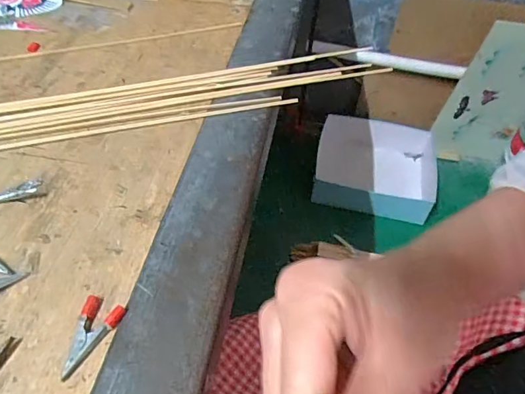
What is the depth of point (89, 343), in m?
0.247
